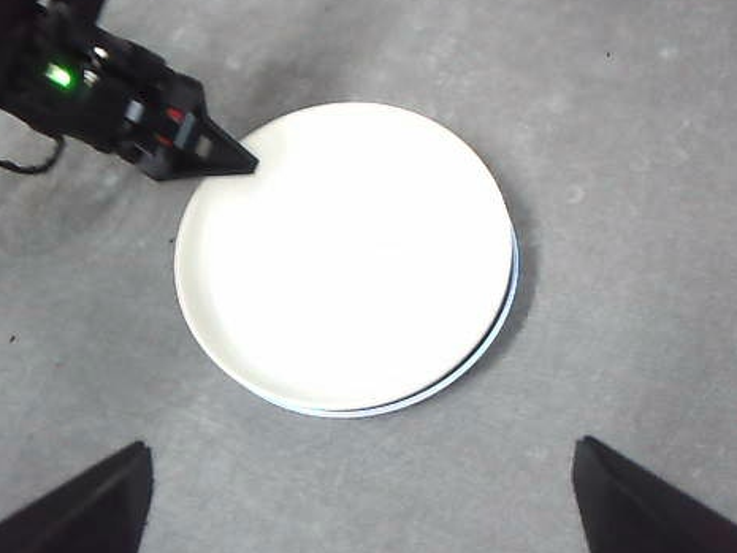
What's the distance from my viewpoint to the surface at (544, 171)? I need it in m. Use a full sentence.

The surface at (544, 171) has a depth from the camera of 0.48 m.

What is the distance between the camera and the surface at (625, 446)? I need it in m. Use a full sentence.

The estimated depth of the surface at (625, 446) from the camera is 0.38 m.

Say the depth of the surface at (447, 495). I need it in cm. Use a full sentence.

Relative to the camera, the surface at (447, 495) sits at a depth of 39 cm.

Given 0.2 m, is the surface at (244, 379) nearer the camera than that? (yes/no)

no

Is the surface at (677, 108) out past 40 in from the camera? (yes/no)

no

